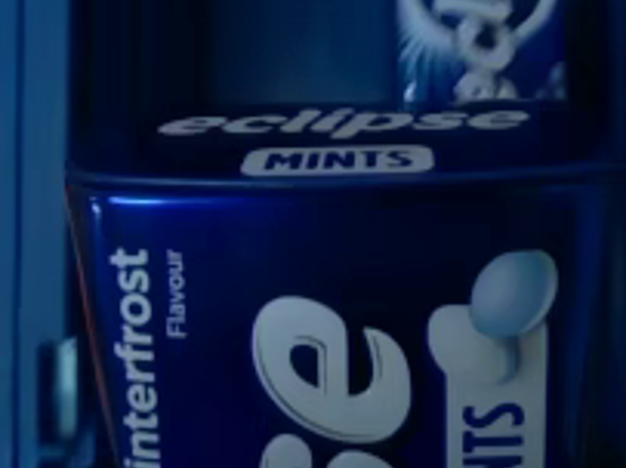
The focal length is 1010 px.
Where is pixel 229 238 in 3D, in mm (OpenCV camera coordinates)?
(-5, 0, 66)

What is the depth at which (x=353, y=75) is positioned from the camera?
219 mm

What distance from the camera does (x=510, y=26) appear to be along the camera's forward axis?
194 millimetres

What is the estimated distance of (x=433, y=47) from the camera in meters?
0.198

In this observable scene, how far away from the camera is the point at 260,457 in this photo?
0.070m

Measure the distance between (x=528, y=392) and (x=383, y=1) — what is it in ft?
0.532

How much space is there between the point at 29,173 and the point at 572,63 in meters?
0.105

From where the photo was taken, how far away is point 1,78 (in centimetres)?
14.9

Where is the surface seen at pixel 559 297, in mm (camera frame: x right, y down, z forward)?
(16, 4, 66)

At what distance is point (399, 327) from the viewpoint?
6.6 centimetres

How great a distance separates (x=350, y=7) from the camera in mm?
219

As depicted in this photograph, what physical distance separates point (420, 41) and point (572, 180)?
0.139m

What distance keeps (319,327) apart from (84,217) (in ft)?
0.056

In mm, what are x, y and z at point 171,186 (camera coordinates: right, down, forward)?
(-9, -3, 66)

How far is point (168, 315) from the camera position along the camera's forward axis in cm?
6.8

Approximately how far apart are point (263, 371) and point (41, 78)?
0.093m

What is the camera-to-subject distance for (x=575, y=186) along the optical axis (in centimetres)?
6.4
